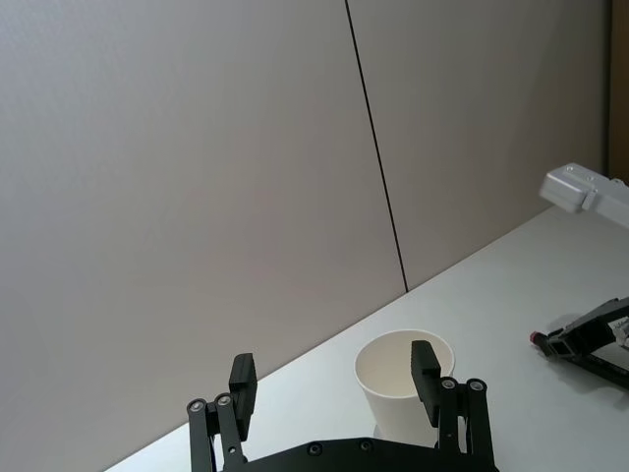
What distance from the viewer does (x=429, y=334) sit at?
34.8 centimetres

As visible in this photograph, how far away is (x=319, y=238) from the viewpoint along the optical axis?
524 millimetres

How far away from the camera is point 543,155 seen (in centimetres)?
70.5

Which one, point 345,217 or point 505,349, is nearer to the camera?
point 505,349

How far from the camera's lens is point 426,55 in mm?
541

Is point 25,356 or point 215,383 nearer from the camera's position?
point 25,356

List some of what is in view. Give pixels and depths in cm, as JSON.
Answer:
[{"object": "paper cup", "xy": [388, 402], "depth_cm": 30.4}]

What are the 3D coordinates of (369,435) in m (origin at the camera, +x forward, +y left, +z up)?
(0.398, -0.055, -0.212)

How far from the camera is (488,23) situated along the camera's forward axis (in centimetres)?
57.9

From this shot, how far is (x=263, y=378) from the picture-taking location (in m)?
0.511

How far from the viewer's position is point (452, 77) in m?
0.570

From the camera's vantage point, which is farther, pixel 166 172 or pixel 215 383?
pixel 215 383

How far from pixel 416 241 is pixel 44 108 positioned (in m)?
0.497

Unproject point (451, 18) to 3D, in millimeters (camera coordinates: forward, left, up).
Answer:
(547, -194, 302)

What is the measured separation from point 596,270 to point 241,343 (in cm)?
51.0

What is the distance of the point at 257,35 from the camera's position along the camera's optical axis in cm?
43.4

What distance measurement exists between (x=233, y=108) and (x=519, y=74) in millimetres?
482

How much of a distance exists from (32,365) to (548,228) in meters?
0.783
